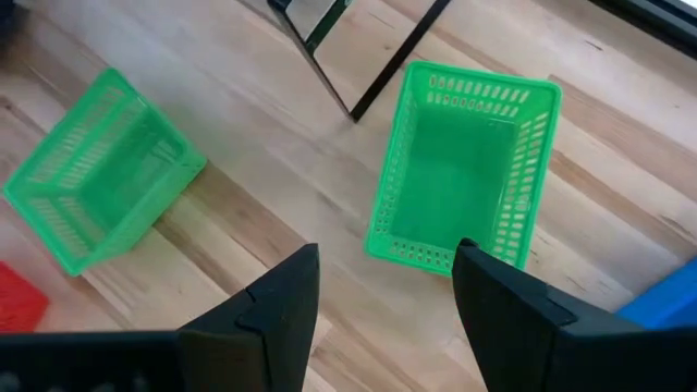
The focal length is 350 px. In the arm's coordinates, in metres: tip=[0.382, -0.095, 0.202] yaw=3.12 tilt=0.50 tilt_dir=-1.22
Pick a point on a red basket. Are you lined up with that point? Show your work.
Red basket: pixel (23, 299)
Going straight down, the gripper lands at: (415, 242)
Gap right in the picture: about -0.382 m
Gap up in the picture: about -0.058 m
Picture right, in the arm's axes = (cos(yaw), sin(yaw)) = (cos(3.12), sin(3.12)) = (-1.000, 0.022)
Picture up, in the arm's axes = (-sin(yaw), cos(yaw)) = (-0.022, -1.000)
Move = gap right * picture right + gap up * picture up = -0.382 * (-1.000, 0.022) + (-0.058) * (-0.022, -1.000) = (0.383, 0.050) m
New position = tip + move = (0.382, -0.095) + (0.383, 0.050) = (0.765, -0.045) m
Length of the move = sqrt(0.383^2 + 0.050^2) = 0.386 m
Lined up (within 0.02 m)? 0.386 >= 0.02, so no
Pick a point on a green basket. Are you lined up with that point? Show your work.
Green basket: pixel (114, 162)
Going straight down, the gripper lands at: (415, 242)
Gap right in the picture: about -0.309 m
Gap up in the picture: about 0.081 m
Picture right, in the arm's axes = (cos(yaw), sin(yaw)) = (cos(3.12), sin(3.12)) = (-1.000, 0.022)
Picture up, in the arm's axes = (-sin(yaw), cos(yaw)) = (-0.022, -1.000)
Move = gap right * picture right + gap up * picture up = -0.309 * (-1.000, 0.022) + 0.081 * (-0.022, -1.000) = (0.307, -0.088) m
New position = tip + move = (0.382, -0.095) + (0.307, -0.088) = (0.689, -0.183) m
Length of the move = sqrt(0.307^2 + (-0.088)^2) = 0.319 m
Lined up (within 0.02 m)? 0.319 >= 0.02, so no
